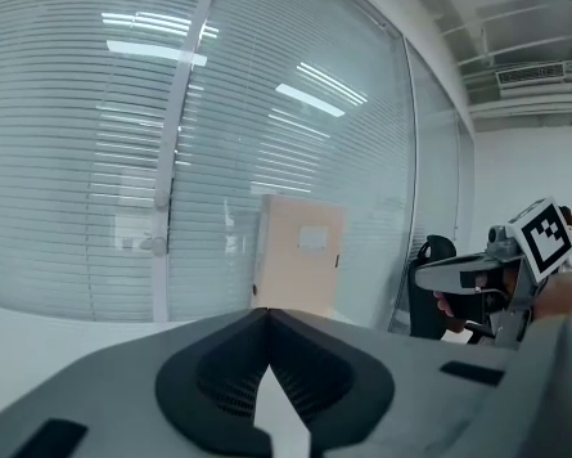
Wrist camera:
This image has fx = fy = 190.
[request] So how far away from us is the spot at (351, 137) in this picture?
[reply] 647 millimetres
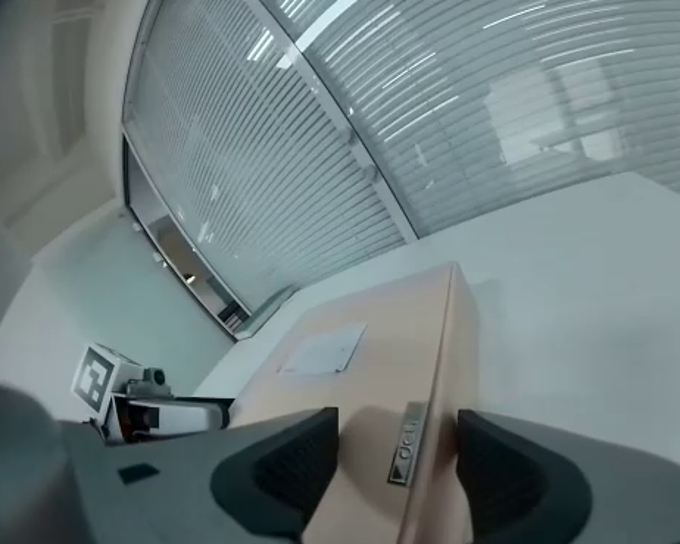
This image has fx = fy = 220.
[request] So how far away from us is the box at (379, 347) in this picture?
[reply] 124 millimetres
